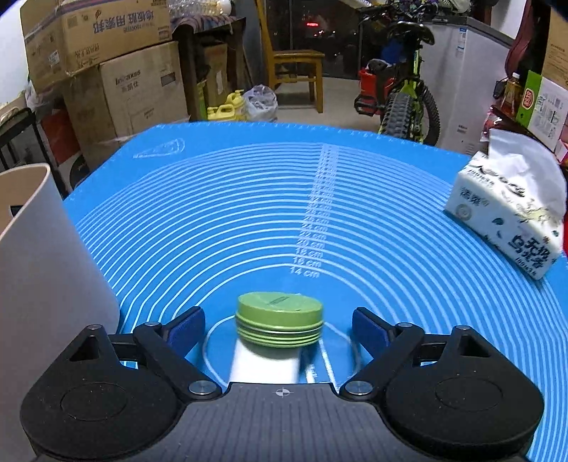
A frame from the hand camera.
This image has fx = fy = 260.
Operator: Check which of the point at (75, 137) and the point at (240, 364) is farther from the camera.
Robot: The point at (75, 137).
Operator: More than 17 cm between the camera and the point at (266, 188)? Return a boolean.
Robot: True
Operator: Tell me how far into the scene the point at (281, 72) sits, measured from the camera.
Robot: About 166.4 cm.
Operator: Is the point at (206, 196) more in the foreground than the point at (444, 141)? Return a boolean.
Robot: True
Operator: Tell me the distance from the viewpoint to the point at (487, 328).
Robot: About 15.2 cm.
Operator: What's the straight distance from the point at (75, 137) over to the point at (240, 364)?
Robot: About 105.4 cm.
